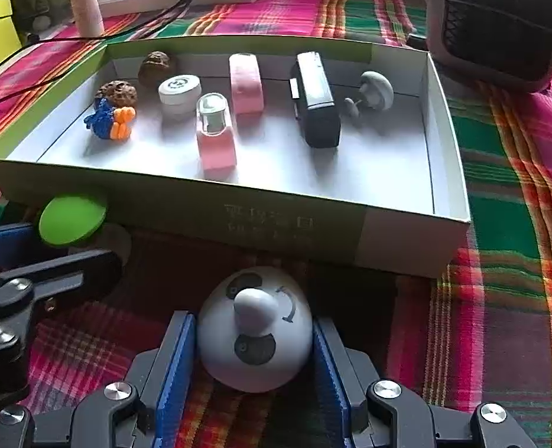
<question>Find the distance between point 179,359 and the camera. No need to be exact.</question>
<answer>0.09m</answer>
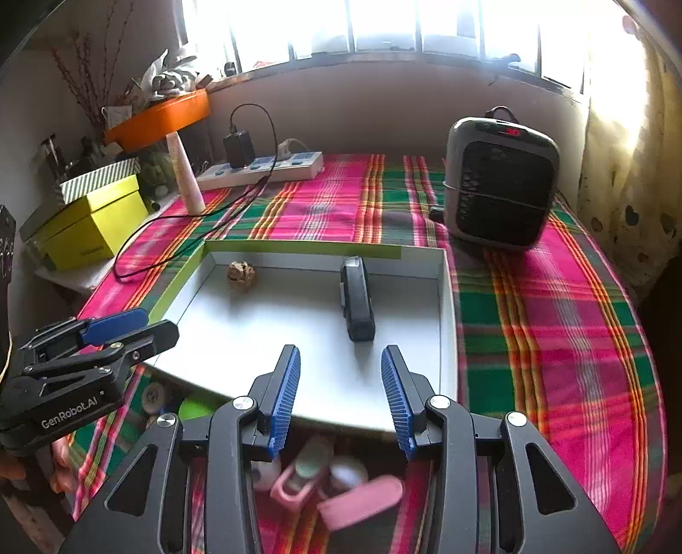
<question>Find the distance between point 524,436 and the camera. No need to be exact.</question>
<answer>0.05m</answer>
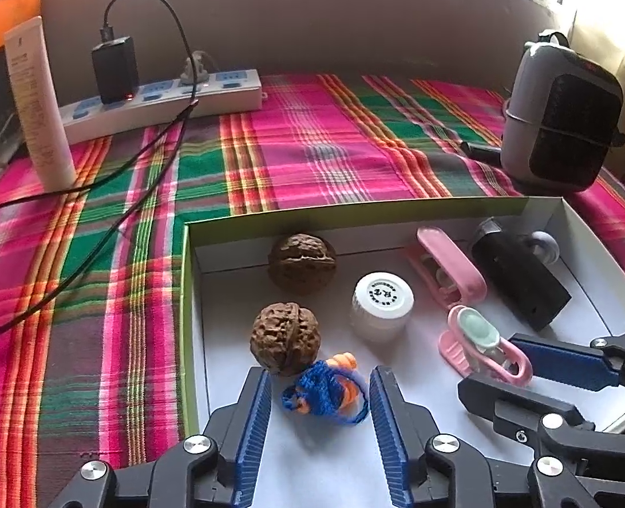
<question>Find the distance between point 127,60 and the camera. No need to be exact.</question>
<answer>0.29m</answer>
